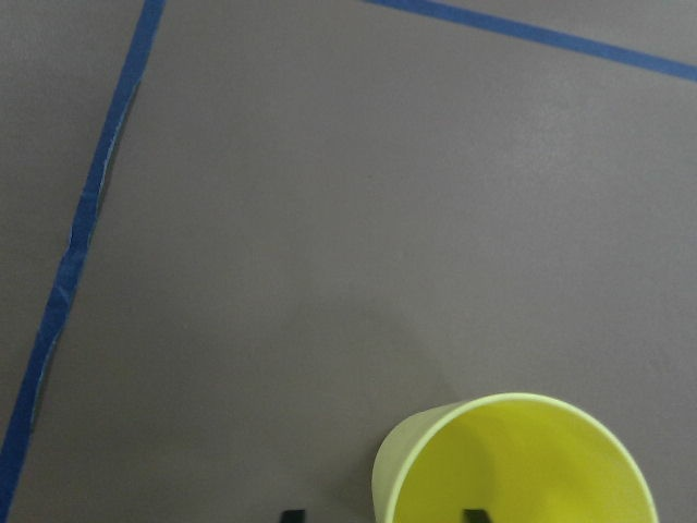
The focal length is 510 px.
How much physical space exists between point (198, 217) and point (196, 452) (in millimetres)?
102

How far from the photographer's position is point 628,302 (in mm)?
248

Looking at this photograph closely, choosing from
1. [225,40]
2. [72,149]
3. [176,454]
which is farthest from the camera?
[225,40]

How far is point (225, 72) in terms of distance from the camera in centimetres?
24.8

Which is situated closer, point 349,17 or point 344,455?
point 344,455

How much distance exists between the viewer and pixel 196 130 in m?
0.240

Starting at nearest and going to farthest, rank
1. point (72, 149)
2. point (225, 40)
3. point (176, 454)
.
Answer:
point (176, 454)
point (72, 149)
point (225, 40)

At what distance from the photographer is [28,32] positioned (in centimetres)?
24.1

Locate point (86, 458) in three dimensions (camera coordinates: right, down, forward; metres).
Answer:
(-0.106, 0.078, 0.204)

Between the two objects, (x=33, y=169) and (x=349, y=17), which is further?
(x=349, y=17)

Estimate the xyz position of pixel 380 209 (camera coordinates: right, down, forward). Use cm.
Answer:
(1.5, -2.6, 24.2)

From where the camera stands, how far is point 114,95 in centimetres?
23.9

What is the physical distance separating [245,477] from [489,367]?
117 mm

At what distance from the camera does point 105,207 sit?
0.744ft

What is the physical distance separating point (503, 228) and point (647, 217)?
7.8 centimetres

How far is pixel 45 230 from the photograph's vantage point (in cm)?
22.1

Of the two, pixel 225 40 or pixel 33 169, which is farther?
pixel 225 40

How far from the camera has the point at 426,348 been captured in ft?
0.757

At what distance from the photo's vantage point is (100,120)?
0.772ft

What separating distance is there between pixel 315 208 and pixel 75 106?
4.77 inches

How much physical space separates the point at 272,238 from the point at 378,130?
76mm

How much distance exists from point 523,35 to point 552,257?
0.124m

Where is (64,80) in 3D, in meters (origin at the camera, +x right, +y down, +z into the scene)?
(-0.134, -0.087, 0.238)
